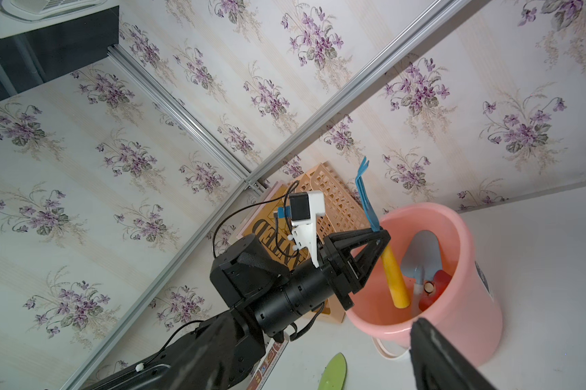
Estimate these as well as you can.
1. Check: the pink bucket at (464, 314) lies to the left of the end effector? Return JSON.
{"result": false}
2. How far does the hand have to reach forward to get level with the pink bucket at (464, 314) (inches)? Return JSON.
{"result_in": 5.3}
